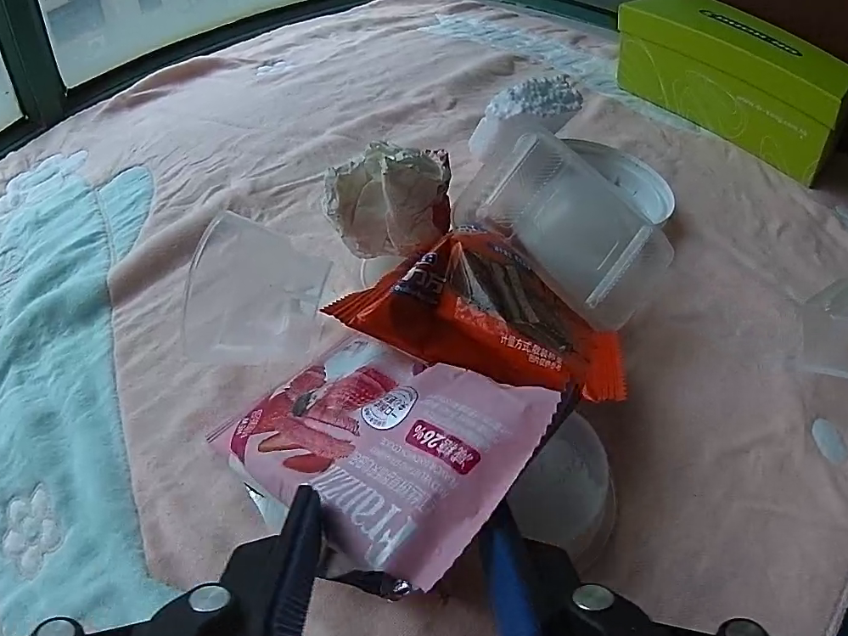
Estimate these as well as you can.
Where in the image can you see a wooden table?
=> I don't see the wooden table anywhere in the frame.
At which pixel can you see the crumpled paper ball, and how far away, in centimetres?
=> (389, 193), 19.5 centimetres
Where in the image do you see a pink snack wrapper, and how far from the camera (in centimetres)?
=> (397, 447), 12.6 centimetres
